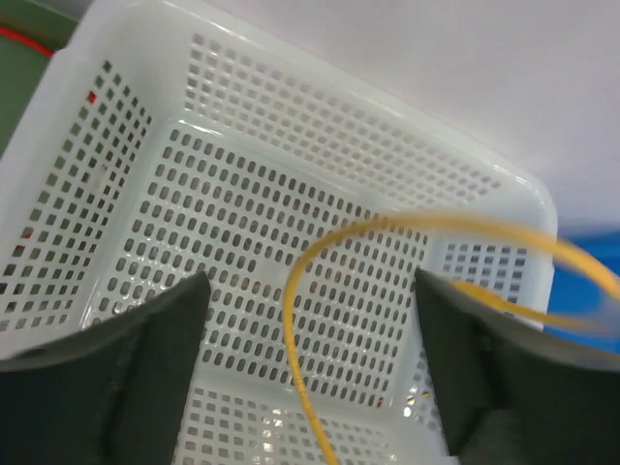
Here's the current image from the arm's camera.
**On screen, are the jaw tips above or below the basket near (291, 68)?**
below

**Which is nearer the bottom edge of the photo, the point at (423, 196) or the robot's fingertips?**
the robot's fingertips

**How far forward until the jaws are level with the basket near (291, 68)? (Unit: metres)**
about 0.155 m

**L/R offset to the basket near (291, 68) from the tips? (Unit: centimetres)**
left: 1.4 cm

